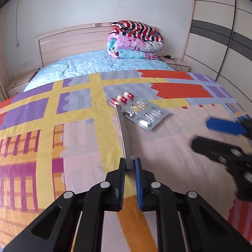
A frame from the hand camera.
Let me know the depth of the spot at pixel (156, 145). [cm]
14.8 cm or so.
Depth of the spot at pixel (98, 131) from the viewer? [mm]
The spot at pixel (98, 131) sits about 155 mm away.
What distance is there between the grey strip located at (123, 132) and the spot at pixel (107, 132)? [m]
That's roughly 0.022 m.
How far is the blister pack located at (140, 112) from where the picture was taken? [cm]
The blister pack located at (140, 112) sits about 18.2 cm away.
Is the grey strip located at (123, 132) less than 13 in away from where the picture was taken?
Yes
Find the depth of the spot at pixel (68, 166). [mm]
That's 120 mm.
